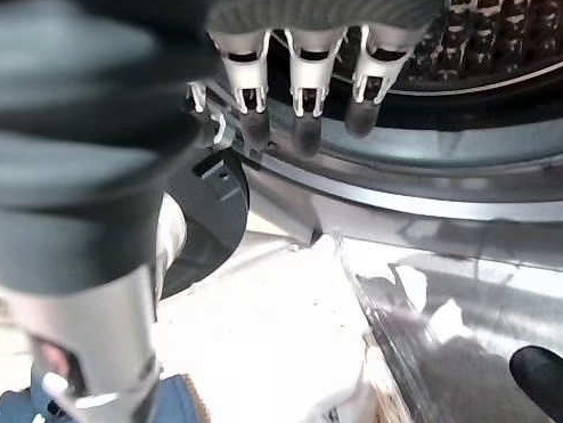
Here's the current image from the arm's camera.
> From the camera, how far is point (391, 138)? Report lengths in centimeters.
Maybe 35.7 cm.
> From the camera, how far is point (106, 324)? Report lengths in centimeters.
Maybe 6.4 cm.
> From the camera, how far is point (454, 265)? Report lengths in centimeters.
Maybe 60.6 cm.
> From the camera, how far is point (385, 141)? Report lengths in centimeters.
Maybe 35.8 cm.
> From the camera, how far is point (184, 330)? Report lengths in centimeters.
Maybe 40.1 cm.
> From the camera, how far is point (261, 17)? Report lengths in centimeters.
Maybe 8.2 cm.
